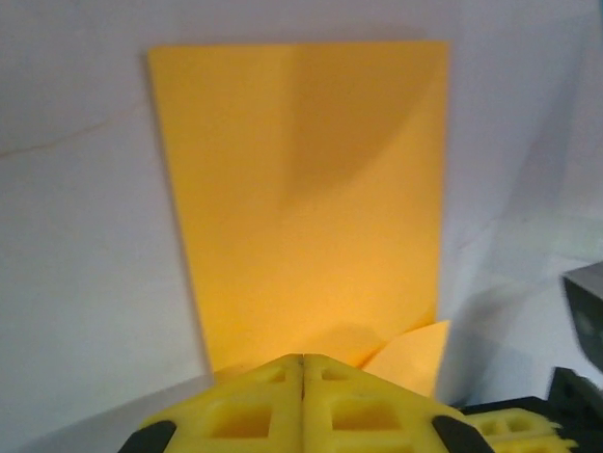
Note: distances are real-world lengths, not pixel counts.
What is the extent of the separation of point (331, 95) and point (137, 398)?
0.090m

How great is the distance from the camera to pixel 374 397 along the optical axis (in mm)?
72

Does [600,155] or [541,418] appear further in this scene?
[600,155]

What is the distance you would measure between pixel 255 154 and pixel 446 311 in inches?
4.86

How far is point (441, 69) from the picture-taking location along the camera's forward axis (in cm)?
14.5

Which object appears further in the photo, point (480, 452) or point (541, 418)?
point (541, 418)

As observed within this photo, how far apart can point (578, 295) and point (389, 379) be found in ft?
0.293

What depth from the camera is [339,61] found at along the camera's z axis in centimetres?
11.2

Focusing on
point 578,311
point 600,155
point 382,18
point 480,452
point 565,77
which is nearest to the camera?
point 480,452

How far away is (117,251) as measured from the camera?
0.082 metres

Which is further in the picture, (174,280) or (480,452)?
(174,280)

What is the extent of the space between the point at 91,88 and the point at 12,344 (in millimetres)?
48

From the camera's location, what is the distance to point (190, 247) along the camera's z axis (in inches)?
3.62

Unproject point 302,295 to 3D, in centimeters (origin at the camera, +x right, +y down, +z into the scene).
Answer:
(0.0, 2.0, 11.8)

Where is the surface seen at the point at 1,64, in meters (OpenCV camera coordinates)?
(-0.048, -0.026, 0.064)

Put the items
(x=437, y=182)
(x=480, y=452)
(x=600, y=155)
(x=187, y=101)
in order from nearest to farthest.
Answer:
(x=480, y=452)
(x=187, y=101)
(x=437, y=182)
(x=600, y=155)

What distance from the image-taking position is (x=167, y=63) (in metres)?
0.081

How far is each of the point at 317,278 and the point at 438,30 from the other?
0.313ft

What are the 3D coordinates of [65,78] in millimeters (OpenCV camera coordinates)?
(-41, -26, 70)

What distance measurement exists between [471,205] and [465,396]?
4.09 inches

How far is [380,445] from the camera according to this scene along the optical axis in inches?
2.32

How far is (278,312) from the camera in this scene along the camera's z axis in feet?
0.372

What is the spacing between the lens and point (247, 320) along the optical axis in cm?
10.7
